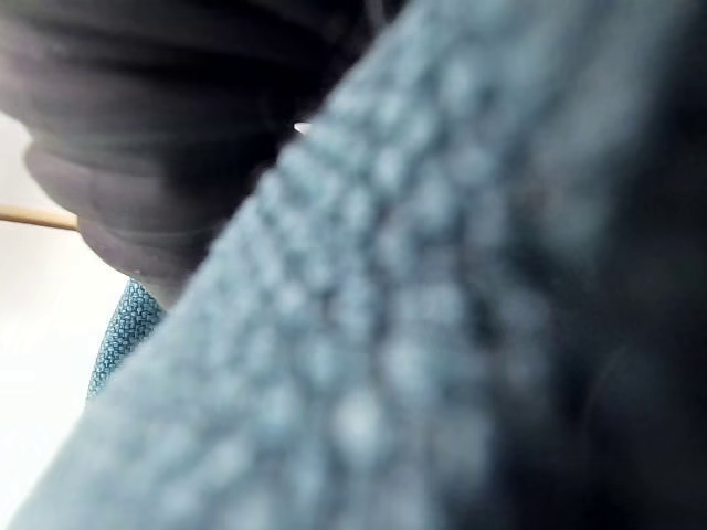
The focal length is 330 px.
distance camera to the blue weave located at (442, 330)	5.9 centimetres
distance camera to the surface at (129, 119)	7.0 centimetres
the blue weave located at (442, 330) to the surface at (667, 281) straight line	3.6 centimetres
